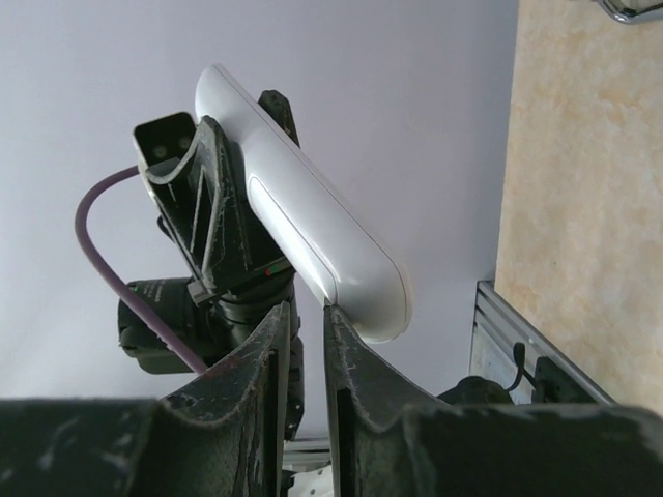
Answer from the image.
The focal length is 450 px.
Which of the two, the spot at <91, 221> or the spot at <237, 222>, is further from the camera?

The spot at <91, 221>

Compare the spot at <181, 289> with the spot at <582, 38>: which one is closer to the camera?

The spot at <181, 289>

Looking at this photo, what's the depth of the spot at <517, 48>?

Around 0.572 m

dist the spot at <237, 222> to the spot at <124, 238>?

Around 0.543 m

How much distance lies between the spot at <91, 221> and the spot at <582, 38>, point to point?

Around 0.661 m

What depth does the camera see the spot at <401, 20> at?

Around 0.604 m

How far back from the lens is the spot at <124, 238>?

Around 0.666 m

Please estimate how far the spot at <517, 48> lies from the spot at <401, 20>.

Around 0.155 m

